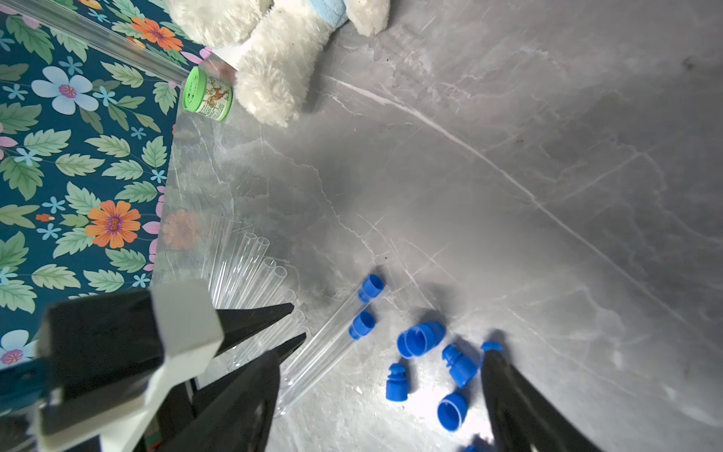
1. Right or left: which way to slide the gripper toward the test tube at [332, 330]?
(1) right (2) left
2
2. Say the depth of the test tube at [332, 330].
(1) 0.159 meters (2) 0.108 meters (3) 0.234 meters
3
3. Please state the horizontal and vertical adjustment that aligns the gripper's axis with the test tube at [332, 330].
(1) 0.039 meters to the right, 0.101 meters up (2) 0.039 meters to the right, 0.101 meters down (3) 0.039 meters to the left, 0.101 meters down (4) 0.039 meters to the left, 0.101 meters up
3
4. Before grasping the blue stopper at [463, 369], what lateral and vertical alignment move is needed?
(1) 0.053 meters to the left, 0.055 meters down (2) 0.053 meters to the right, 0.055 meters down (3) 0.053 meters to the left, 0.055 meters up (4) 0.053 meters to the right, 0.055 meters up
2
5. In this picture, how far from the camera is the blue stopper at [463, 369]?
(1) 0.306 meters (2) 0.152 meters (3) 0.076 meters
2
